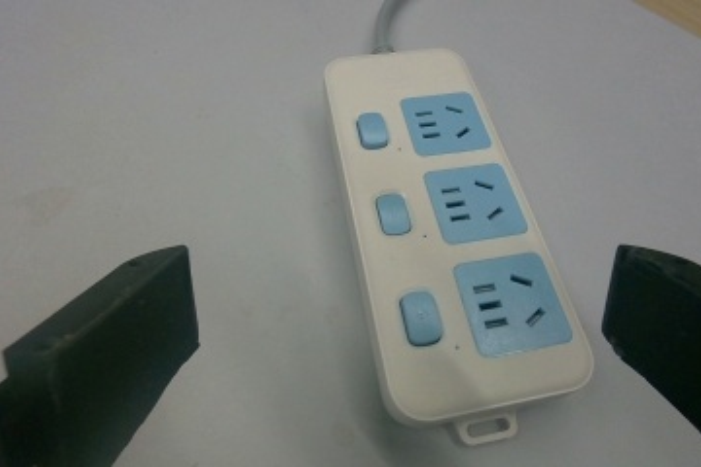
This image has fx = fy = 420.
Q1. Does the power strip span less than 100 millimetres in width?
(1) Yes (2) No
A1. 1

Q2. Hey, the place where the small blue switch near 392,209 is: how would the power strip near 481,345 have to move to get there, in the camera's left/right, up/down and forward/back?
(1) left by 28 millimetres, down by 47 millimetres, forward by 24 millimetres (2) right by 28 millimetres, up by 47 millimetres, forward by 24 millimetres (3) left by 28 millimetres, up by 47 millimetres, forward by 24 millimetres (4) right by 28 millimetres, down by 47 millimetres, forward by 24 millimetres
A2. 3

